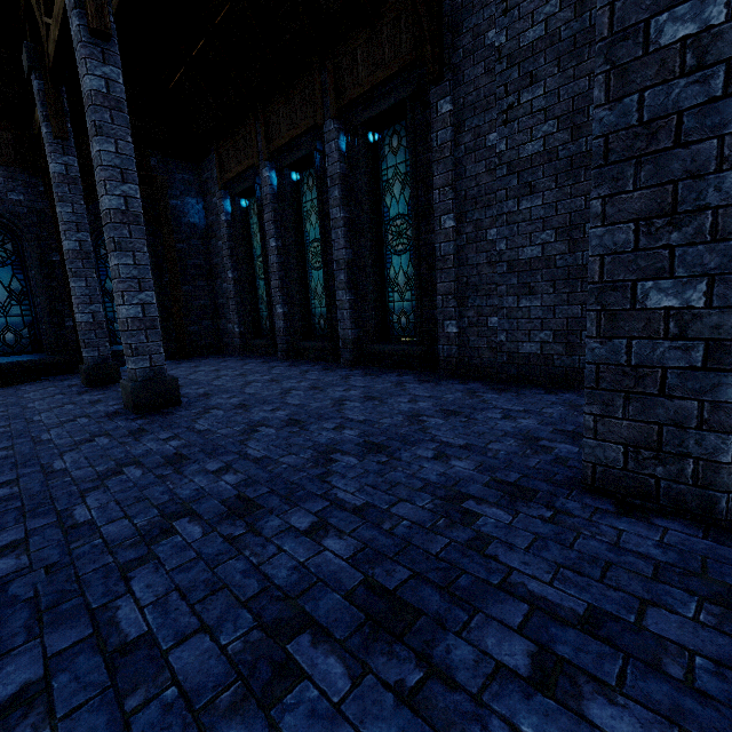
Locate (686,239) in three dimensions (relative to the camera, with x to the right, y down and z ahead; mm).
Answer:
(1895, -747, 2162)

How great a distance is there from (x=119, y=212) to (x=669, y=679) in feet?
24.2

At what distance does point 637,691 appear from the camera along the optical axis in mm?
1363

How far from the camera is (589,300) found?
2.56 meters

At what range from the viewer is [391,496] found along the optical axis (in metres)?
2.86

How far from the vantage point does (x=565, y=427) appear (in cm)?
412

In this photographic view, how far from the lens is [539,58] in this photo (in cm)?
539

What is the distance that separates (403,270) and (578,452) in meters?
5.79

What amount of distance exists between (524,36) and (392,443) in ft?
20.7

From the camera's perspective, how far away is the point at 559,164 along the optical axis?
17.8 ft

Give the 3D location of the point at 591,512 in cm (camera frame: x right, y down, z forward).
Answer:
(153, 100, 248)

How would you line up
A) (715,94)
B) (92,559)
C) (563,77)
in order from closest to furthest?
(715,94) < (92,559) < (563,77)

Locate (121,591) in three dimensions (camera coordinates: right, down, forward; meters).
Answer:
(-1.36, 1.25, 2.03)

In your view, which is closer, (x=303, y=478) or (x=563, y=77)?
(x=303, y=478)

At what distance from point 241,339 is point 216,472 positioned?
10610mm

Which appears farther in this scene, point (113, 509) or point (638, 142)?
point (113, 509)

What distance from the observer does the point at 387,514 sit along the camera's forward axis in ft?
8.62

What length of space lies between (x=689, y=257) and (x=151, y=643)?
3.52 meters

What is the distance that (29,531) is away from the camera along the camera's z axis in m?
2.70

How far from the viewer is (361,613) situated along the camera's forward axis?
1.79 meters

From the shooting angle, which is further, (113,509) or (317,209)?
(317,209)

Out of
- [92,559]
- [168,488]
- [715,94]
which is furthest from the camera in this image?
[168,488]

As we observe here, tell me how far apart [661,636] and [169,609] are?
7.57ft
